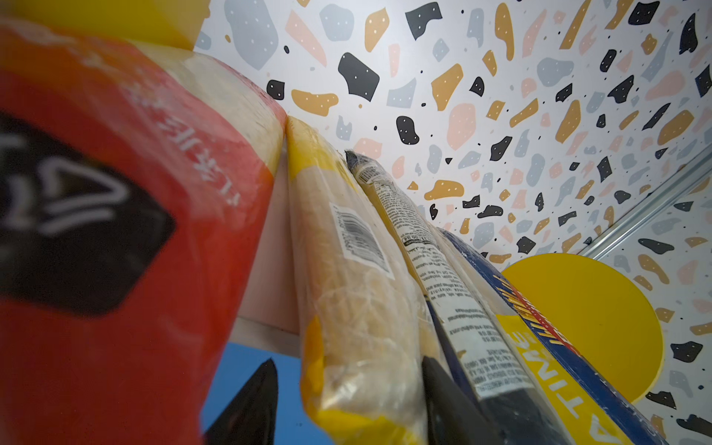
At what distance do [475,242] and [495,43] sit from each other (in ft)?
1.069

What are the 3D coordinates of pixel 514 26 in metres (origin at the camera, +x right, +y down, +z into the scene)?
(0.217, -0.258, 0.332)

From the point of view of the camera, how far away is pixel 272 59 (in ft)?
0.950

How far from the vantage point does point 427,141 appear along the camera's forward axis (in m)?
0.388

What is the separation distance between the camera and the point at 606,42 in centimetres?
36.9

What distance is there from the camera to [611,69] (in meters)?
0.392

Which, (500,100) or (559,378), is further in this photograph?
(500,100)

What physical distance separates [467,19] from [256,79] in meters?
0.273

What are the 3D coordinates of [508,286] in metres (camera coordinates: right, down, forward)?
(0.172, 0.054, 0.273)

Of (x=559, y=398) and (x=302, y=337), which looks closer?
(x=302, y=337)

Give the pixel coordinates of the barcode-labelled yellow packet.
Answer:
[346,293]

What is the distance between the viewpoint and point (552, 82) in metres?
0.383

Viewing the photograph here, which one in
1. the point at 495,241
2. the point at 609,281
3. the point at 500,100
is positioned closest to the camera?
the point at 609,281

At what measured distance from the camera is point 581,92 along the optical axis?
401 mm

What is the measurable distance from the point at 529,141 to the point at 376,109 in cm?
28.3

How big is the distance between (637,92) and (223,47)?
0.639 meters

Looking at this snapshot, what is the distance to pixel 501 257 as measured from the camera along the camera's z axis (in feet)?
1.845

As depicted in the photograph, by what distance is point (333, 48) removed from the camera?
0.298m
